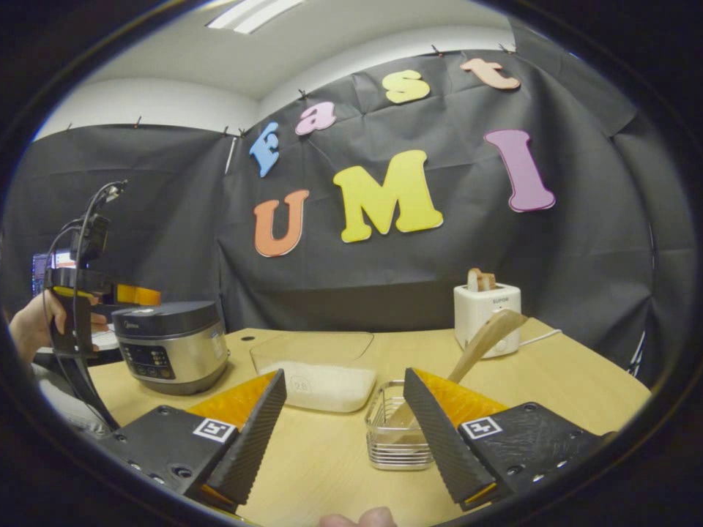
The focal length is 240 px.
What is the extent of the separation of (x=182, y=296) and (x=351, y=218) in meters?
0.88

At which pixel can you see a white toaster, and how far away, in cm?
(487,308), 42.6 cm

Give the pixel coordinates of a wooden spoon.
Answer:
[481,339]

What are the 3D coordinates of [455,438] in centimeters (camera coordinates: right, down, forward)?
(4.1, 7.2, 6.0)

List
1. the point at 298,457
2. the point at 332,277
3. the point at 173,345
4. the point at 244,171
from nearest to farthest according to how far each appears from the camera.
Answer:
the point at 298,457, the point at 173,345, the point at 332,277, the point at 244,171

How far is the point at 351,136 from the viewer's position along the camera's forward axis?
2.712 feet

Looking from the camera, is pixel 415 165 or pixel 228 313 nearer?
pixel 415 165

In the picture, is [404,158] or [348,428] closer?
[348,428]

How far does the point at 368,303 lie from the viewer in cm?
78.2

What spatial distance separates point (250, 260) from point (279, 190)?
379 millimetres

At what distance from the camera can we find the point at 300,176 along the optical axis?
93.7 cm

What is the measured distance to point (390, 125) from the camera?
752mm

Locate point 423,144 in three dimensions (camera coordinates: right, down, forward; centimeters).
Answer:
(24.3, -45.7, 69.4)

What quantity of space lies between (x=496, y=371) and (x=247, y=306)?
1046 mm

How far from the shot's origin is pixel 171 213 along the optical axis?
36.70 inches

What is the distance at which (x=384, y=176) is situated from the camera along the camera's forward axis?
0.76m

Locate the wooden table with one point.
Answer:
(328, 469)

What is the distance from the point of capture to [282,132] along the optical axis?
1007 mm

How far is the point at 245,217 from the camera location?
1.07 meters

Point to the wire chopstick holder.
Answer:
(395, 432)

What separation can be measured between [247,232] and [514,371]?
3.736 feet
